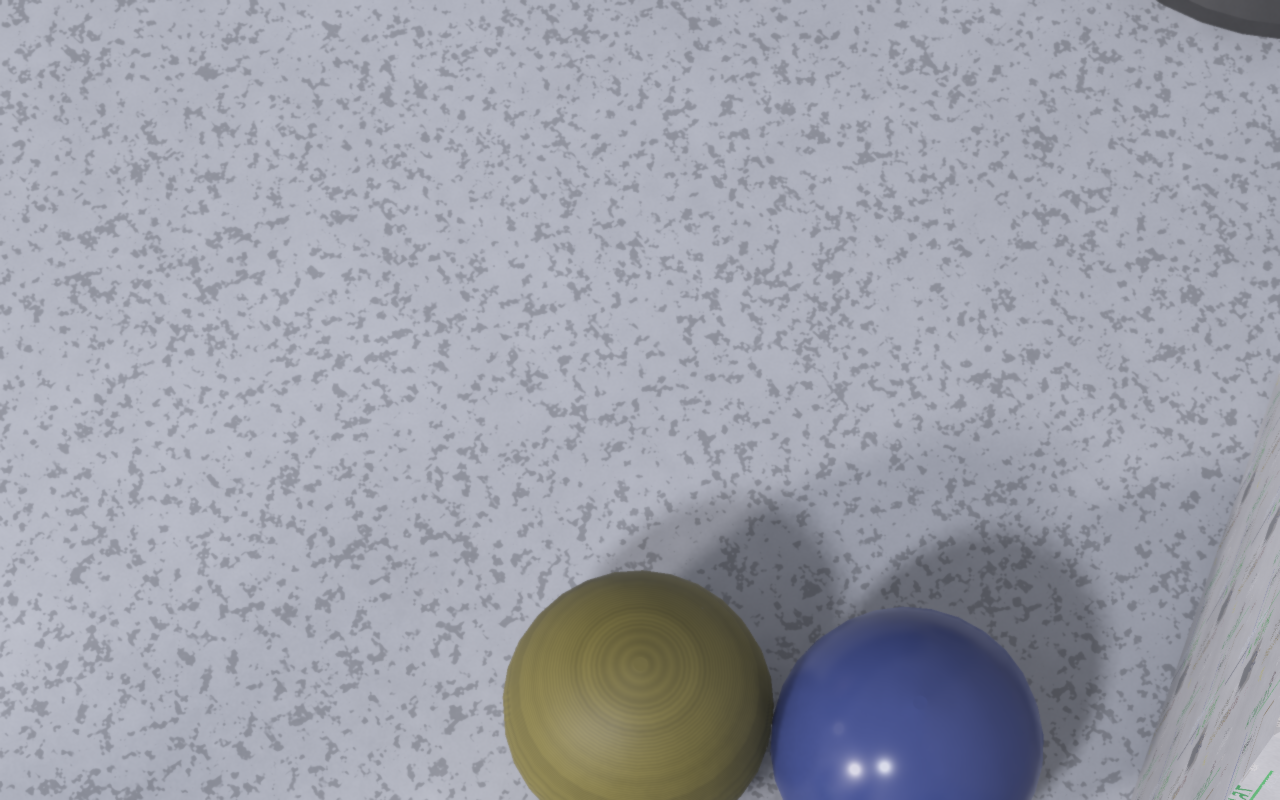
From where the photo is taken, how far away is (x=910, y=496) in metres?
0.83

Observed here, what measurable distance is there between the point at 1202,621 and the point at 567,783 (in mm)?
165

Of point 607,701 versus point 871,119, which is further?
point 871,119

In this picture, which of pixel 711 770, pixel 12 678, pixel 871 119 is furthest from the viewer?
pixel 871 119

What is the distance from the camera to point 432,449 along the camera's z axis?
0.83 metres

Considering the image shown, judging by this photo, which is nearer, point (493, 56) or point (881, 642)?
point (881, 642)

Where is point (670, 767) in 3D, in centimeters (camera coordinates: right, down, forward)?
(0.7, 8.7, 73.6)

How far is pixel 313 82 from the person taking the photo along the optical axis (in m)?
0.87

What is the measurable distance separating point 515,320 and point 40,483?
13.4cm

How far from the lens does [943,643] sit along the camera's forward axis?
0.74m

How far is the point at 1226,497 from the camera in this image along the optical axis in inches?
32.57

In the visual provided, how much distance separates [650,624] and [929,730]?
7.1 cm

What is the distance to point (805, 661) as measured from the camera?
29.83 inches

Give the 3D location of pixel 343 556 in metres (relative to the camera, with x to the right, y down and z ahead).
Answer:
(-0.078, 0.041, 0.816)

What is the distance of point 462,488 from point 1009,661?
0.16 metres

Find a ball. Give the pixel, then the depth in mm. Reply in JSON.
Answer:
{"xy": [638, 694], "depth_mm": 734}

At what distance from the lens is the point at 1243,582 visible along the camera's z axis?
2.268 feet

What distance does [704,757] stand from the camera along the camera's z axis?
2.424 feet
